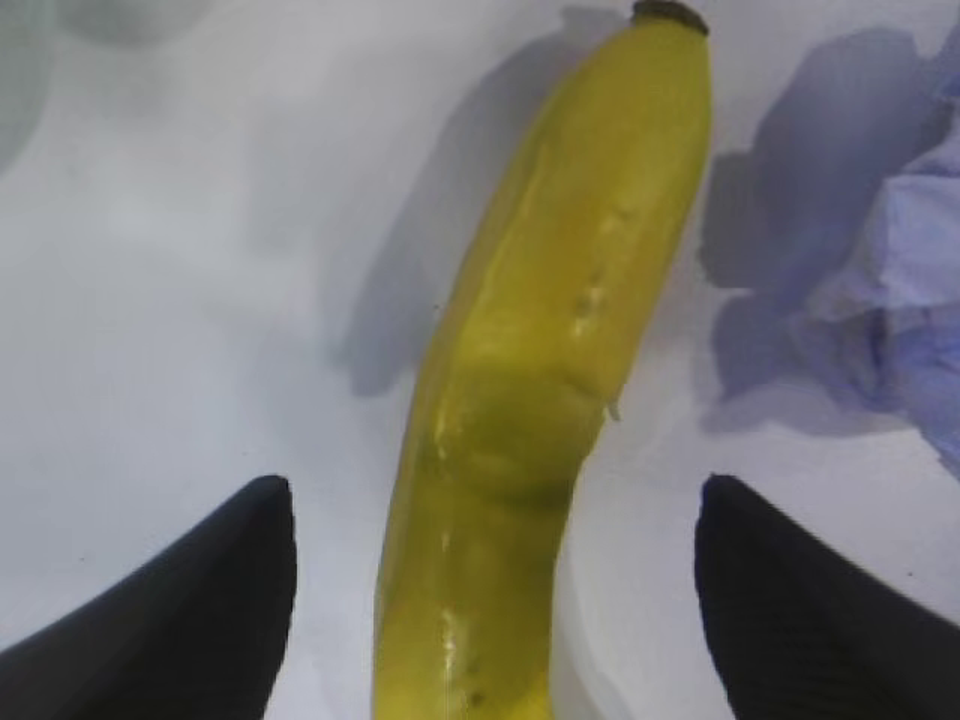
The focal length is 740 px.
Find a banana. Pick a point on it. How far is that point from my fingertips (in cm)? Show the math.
Where the fingertips would meet: at (494, 529), depth ~ 12.0 cm
Banana: at (528, 360), depth ~ 12.1 cm
Forward = object depth - fingertip depth = 12.1 - 12.0 = 0.1 cm
Right of the fingertips ~ 0.6 cm
Down from the fingertips ~ -2.8 cm
Total distance = sqrt(forward**2 + right**2 + down**2) = sqrt(0.1**2 + 0.6**2 + (-2.8)**2) = 2.9 cm
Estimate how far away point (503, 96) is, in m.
0.150
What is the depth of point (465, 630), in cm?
12.4
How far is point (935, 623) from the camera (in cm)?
7.7
